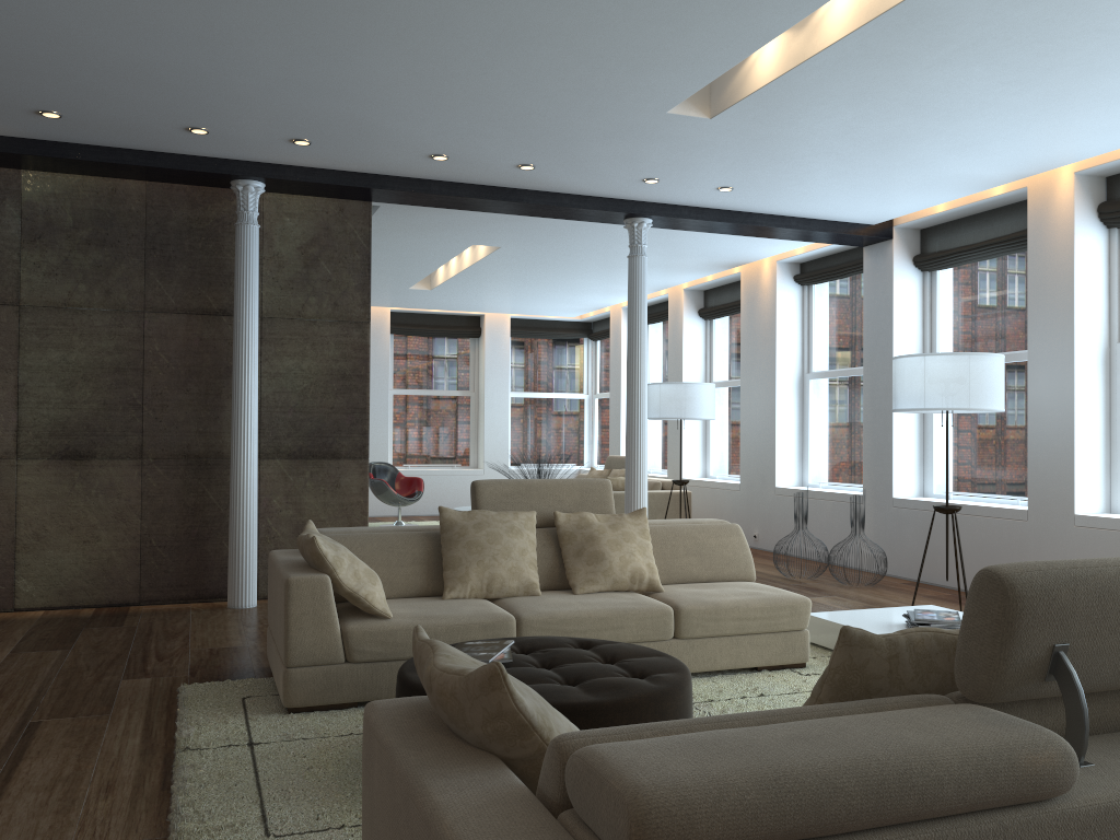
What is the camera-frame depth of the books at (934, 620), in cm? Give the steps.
Opposite edges: (903, 616), (960, 618)
Real size across the view: about 29.7 cm
Apparent size = sqrt((960 - 903)^2 + (618 - 616)^2) = 57 px
Focal length: about 970 px
Distance = focal length * real size / apparent size = 970 * 29.7 / 57 = 505.4 cm
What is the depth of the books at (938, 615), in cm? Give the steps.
Opposite edges: (908, 613), (960, 612)
Real size across the view: about 26.7 cm
Apparent size = sqrt((960 - 908)^2 + (613 - 612)^2) = 52 px
Distance = focal length * real size / apparent size = 970 * 26.7 / 52 = 498.1 cm
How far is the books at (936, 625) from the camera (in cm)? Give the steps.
Opposite edges: (909, 625), (960, 625)
Real size across the view: about 26.7 cm
Apparent size = 960 - 909 = 51 px
Distance = focal length * real size / apparent size = 970 * 26.7 / 51 = 507.8 cm
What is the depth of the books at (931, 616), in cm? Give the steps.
Opposite edges: (905, 616), (960, 616)
Real size across the view: about 28.7 cm
Apparent size = 960 - 905 = 55 px
Distance = focal length * real size / apparent size = 970 * 28.7 / 55 = 506.2 cm
